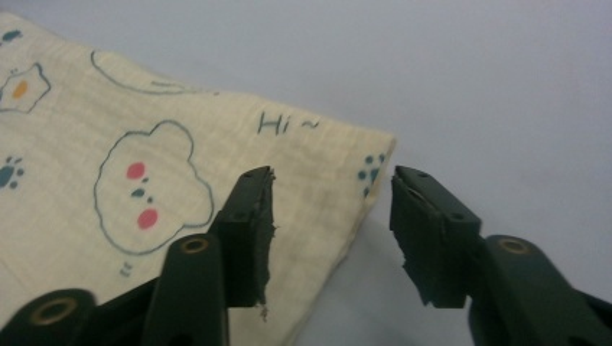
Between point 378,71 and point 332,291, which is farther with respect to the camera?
point 378,71

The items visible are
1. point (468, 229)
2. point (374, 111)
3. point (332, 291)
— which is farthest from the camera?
point (374, 111)

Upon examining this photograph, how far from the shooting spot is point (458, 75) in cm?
16.3

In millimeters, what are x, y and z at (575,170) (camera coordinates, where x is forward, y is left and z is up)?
(133, -115, 1)

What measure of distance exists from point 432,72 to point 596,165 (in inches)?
3.25

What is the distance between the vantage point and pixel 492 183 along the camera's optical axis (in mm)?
133

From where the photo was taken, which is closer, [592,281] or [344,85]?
[592,281]

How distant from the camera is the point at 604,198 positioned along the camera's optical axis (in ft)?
0.415

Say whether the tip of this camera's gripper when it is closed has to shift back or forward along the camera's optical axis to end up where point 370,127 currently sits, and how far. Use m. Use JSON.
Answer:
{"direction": "forward", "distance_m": 0.039}

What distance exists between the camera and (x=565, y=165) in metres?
0.134

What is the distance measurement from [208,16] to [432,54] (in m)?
0.141

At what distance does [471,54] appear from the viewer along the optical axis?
0.558 feet

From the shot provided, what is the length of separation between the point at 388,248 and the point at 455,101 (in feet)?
0.274

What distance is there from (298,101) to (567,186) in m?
0.125

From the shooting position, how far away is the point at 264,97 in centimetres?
16.5

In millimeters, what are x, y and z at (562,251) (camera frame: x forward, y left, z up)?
(117, -97, -30)

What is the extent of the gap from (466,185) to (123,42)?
0.695ft

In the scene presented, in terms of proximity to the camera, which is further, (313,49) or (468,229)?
(313,49)

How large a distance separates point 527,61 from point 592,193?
7.7 cm

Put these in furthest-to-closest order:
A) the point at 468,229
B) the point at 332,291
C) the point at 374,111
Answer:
the point at 374,111
the point at 332,291
the point at 468,229

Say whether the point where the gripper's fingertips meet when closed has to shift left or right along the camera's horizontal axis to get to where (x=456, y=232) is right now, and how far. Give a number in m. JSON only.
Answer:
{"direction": "right", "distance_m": 0.024}

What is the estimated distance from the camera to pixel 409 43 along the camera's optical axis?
0.178 m

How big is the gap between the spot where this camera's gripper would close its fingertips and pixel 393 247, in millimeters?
36

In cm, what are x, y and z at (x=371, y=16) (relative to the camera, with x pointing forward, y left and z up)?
(19.2, -4.1, 9.6)

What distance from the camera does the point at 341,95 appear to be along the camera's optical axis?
162 mm

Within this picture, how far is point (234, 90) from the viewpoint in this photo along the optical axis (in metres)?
0.169

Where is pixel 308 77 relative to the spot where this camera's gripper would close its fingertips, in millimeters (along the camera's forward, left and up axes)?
(58, 7, 59)
